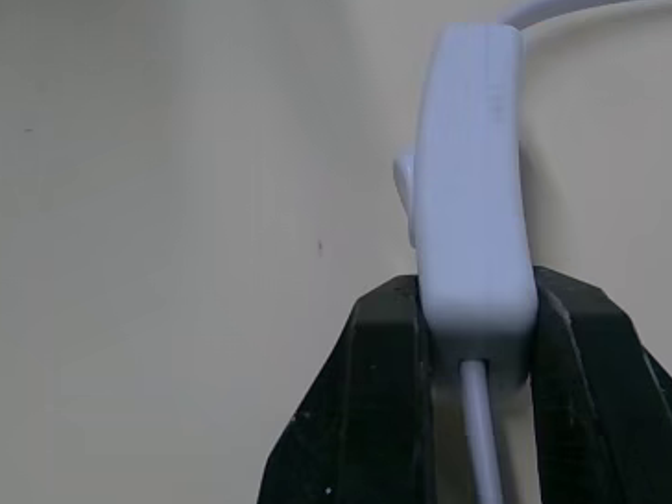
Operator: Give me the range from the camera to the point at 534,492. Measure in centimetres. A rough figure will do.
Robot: Roughly 9 cm
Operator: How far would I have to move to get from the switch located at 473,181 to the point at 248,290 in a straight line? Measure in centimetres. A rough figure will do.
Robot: Roughly 5 cm
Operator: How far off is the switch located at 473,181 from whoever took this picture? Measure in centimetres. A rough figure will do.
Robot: Roughly 10 cm
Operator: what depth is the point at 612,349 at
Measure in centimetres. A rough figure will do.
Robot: Roughly 7 cm
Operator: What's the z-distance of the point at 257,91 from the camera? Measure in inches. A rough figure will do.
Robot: Roughly 6 in
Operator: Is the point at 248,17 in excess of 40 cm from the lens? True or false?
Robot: False
